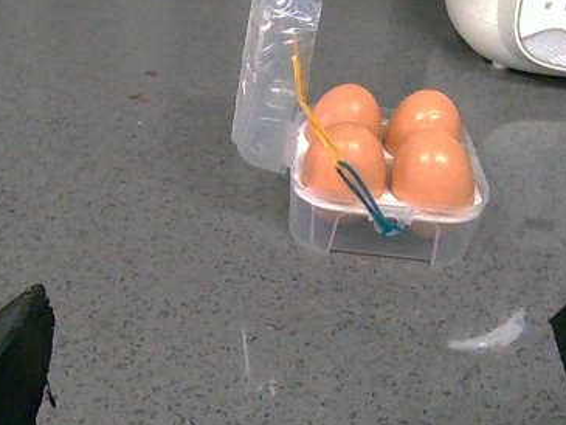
- end effector advance needed to reach the box @ (436, 239) (cm): 17.7
- L/R offset from the fingertips to the box @ (436, 239) (cm): right: 8.6
